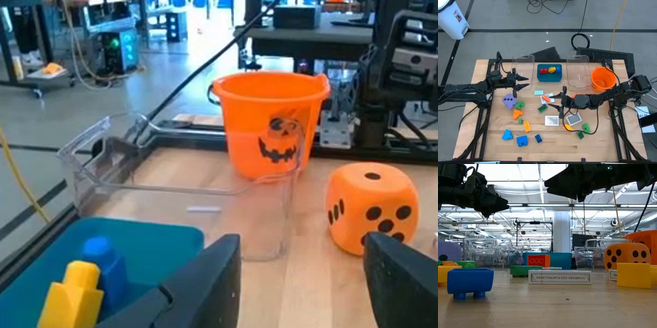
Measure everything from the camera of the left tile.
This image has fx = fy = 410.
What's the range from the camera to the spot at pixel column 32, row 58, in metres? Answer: 4.633 m
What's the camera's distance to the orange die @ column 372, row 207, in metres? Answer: 0.404 m
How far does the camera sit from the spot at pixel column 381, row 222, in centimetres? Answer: 41.0 cm
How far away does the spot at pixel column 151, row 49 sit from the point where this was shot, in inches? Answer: 228.8 in
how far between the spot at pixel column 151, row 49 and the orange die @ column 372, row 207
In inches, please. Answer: 226.1 in
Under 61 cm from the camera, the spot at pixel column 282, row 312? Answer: yes
